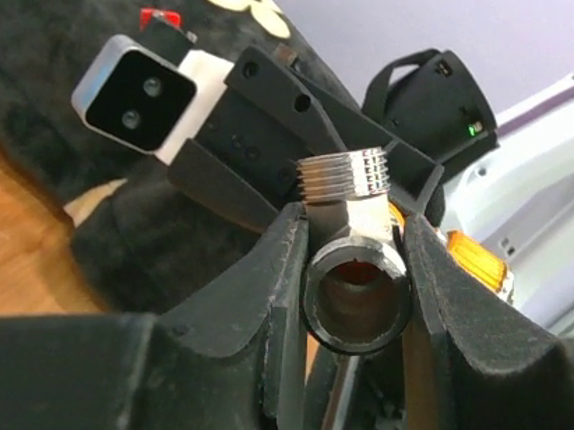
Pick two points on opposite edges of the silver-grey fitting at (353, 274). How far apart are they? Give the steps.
Actual size ≈ 4.2 cm
Edges: (336, 153), (364, 352)
Size in pixels = √((364 - 336)² + (352 - 153)²) = 201 px
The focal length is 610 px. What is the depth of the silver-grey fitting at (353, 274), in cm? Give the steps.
Depth = focal length × actual size / size in pixels = 610 × 4.2 / 201 = 12.7 cm
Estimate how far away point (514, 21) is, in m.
0.764
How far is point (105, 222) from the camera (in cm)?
44.5
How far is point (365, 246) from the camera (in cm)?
11.5
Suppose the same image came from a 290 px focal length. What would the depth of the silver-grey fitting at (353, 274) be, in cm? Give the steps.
Depth = focal length × actual size / size in pixels = 290 × 4.2 / 201 = 6.1 cm
